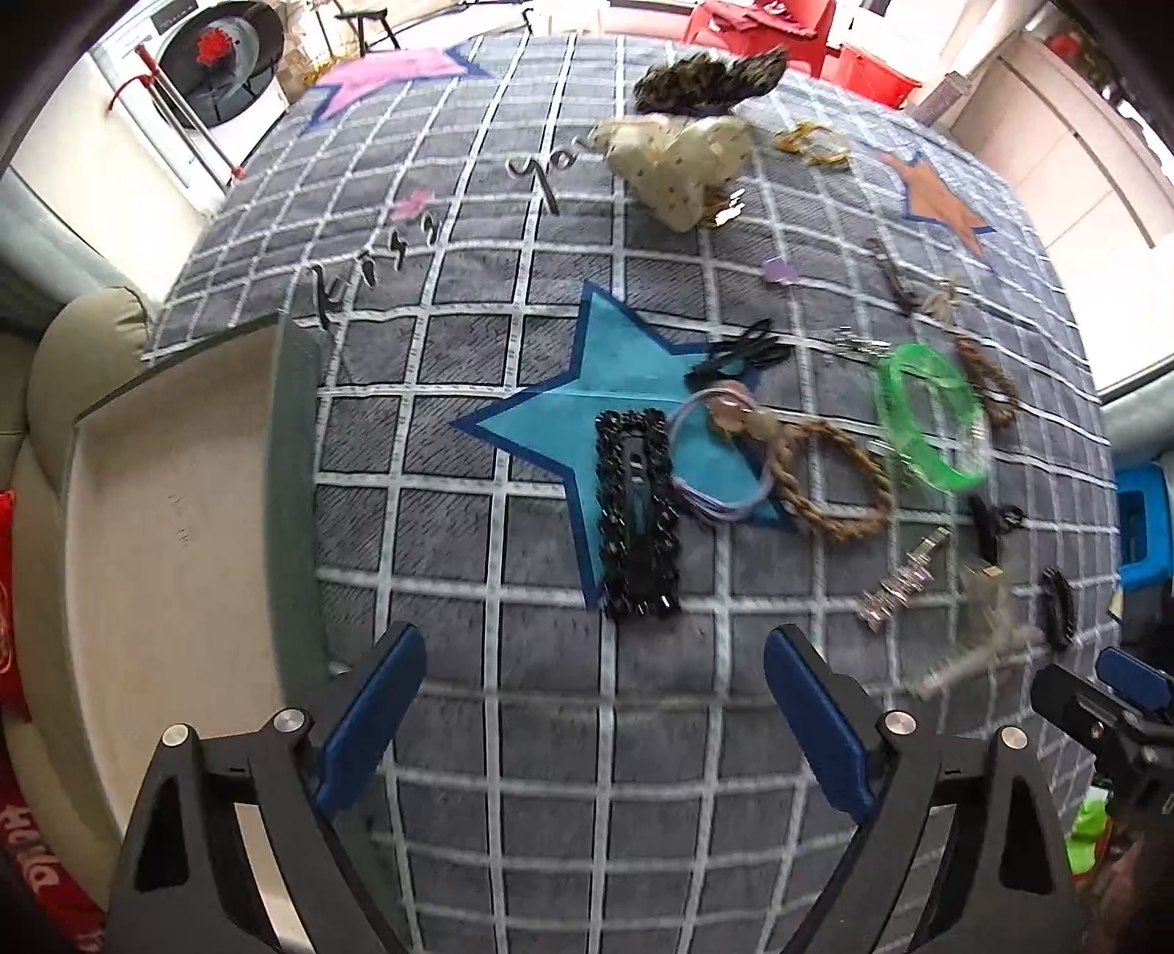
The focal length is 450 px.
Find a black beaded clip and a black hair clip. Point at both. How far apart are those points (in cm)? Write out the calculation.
Black beaded clip: at (633, 468), depth ≈ 17.1 cm
Black hair clip: at (743, 352), depth ≈ 18.3 cm
Difference in the image plane ≈ 7.3 cm
Depth difference = 18.3 − 17.1 = 1.2 cm
Total distance = √(difference in the image plane² + depth difference²) = √(7.3² + 1.2²) = 7.4 cm
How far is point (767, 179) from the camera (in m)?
0.208
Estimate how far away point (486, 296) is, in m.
0.184
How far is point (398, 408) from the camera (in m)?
0.173
